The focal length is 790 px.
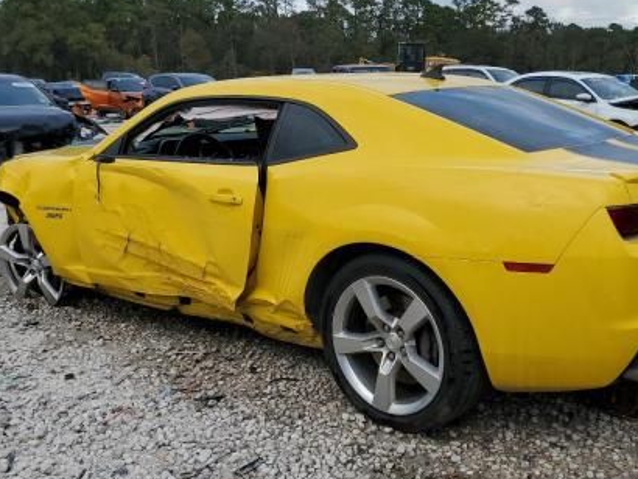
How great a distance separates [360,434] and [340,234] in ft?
2.82

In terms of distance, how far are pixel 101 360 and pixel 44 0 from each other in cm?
7451

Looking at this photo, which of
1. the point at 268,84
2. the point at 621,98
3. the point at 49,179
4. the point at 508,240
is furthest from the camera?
the point at 621,98

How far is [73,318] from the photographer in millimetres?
5018

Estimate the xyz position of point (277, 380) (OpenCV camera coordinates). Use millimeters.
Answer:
(-204, 701, 3920)

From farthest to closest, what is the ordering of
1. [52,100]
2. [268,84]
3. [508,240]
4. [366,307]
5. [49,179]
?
[52,100]
[49,179]
[268,84]
[366,307]
[508,240]

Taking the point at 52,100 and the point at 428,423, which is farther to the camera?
the point at 52,100

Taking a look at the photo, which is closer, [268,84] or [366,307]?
[366,307]

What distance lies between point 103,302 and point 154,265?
125cm

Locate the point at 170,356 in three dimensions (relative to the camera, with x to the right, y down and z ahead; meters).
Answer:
(-0.80, 0.63, 4.29)

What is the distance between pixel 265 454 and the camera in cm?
321

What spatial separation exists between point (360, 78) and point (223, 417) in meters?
1.78

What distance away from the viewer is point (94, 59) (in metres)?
72.9

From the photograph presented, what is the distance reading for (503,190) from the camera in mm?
2856

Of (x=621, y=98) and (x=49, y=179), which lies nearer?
(x=49, y=179)

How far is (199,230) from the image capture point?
3872 millimetres

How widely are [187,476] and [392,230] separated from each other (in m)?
1.25

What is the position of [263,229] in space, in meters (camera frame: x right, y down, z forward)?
(-0.25, -0.05, 3.63)

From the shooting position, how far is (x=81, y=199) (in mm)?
4561

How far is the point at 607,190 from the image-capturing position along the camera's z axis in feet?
8.78

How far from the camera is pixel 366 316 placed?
3373mm

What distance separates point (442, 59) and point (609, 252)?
1.91 m

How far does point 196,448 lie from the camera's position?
3286 millimetres
